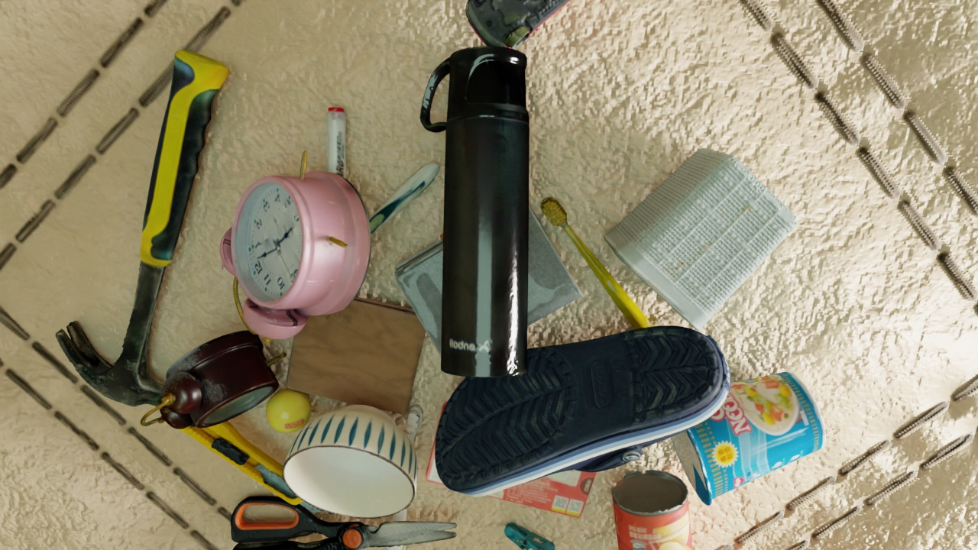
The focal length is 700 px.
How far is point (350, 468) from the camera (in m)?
0.594
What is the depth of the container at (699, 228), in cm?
55.2
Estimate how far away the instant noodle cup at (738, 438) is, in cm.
60.1
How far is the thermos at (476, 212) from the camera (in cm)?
54.8
